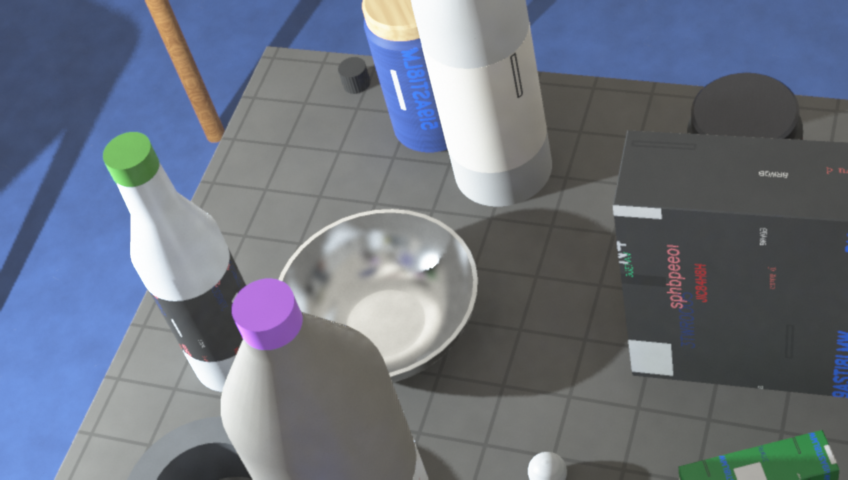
Query: what is distance of point (755, 364) to the camera
(in centimeters)
Result: It's 90.8 cm away.
Query: Camera-to-bowl at (389, 284) range, in centimeters?
Result: 103.4 cm, roughly.
Query: Could you tell me how far apart the bowl at (389, 284) and the cap at (354, 75) really are, in centimeters?
Result: About 20.8 cm apart.
Query: In this image, is point (353, 39) over 500 cm away from the camera? True or false?
Result: False.
Query: Depth to the cap at (354, 75), please. (in centimeters)
Result: 115.2 cm from the camera.
Query: Give me the range from the camera to the bottle at (179, 259). (in centimeters)
Result: Maybe 89.2 cm.
Query: Depth to point (746, 340), please. (in centimeters)
Result: Estimated at 88.8 cm.
Query: Let me know the depth of point (194, 448). (in centimeters)
Result: It's about 92.7 cm away.
